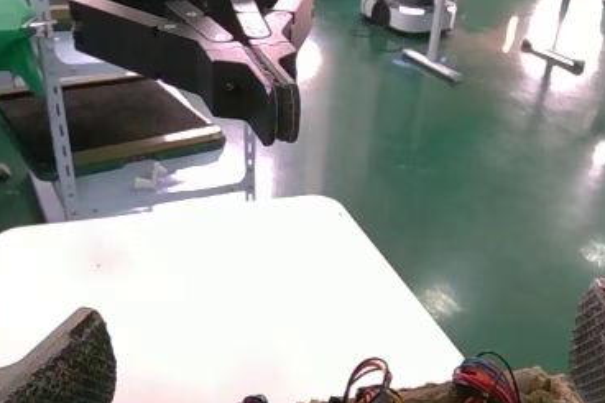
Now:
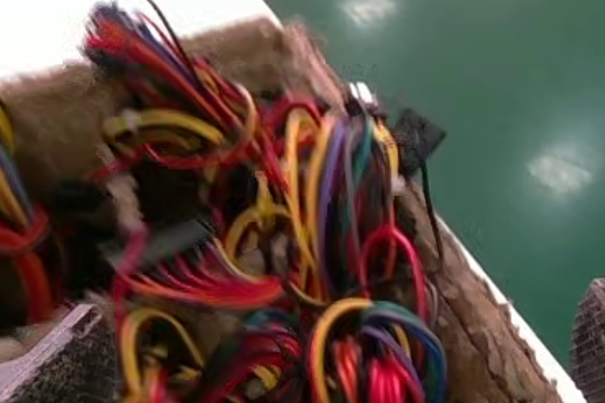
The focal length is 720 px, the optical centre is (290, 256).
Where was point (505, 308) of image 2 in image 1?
out of view
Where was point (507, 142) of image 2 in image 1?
out of view
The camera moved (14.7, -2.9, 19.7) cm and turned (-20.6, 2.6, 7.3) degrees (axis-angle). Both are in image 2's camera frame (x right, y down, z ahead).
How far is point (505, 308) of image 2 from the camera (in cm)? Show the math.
Match in image 1: out of view, so can't triangulate
Depth by eye ≈ 21.4 cm
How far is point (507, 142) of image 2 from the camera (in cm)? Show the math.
Match in image 1: out of view, so can't triangulate
Depth by eye ≈ 151.5 cm
